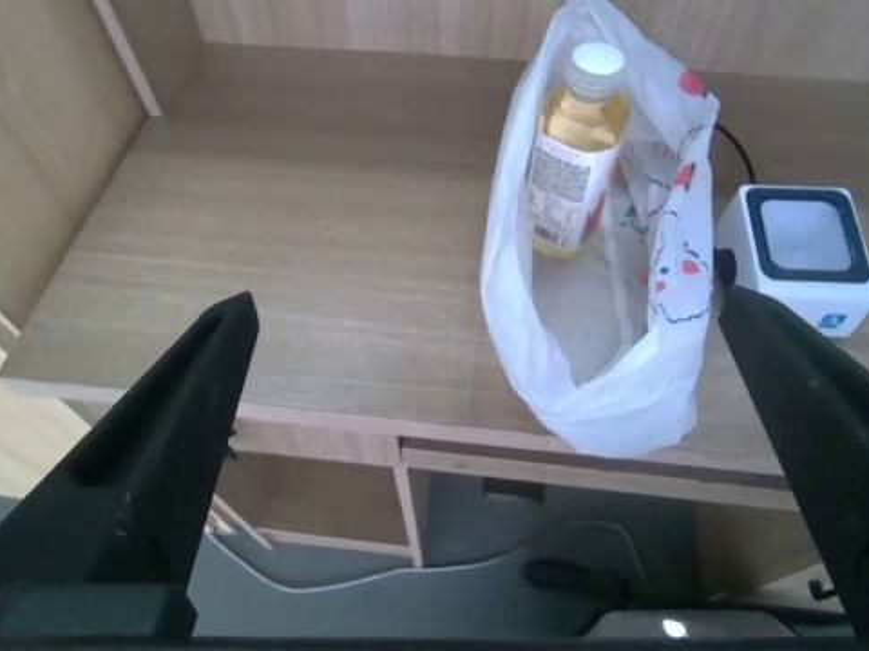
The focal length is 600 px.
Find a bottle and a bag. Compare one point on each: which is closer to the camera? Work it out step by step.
Bottle: at (585, 111), depth ≈ 40.8 cm
Bag: at (598, 319), depth ≈ 48.5 cm
Comparison: 40.8 < 48.5
Closer: bottle
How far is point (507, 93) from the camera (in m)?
0.638
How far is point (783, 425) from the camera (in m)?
0.106
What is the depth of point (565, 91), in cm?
41.2
